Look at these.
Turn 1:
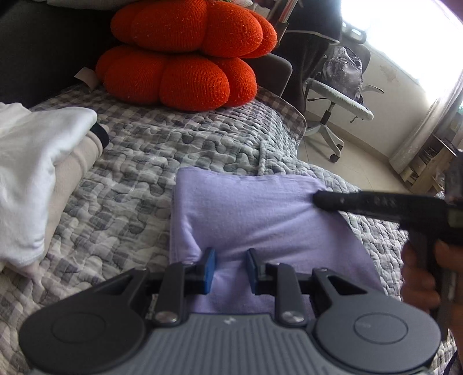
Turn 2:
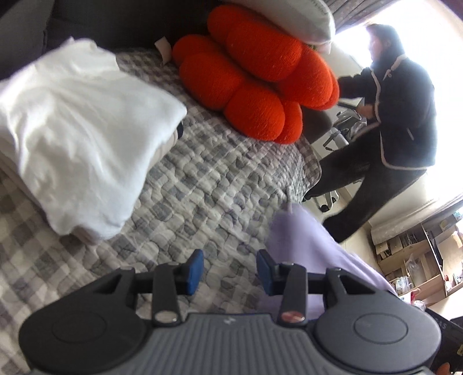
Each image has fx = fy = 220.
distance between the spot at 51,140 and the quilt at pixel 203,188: 19 centimetres
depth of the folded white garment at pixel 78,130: 13 centimetres
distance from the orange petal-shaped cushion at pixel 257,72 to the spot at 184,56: 15 centimetres
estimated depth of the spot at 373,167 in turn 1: 173 centimetres
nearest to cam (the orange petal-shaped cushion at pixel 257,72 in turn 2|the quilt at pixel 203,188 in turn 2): the quilt
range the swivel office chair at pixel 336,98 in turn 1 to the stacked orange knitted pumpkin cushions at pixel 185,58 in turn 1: 120 centimetres
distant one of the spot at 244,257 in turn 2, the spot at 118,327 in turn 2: the spot at 244,257 in turn 2
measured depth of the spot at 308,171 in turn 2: 68 centimetres
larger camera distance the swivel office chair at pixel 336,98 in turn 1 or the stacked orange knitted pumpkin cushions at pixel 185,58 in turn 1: the swivel office chair
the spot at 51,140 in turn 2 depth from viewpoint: 11 centimetres
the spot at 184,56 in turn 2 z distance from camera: 36 centimetres
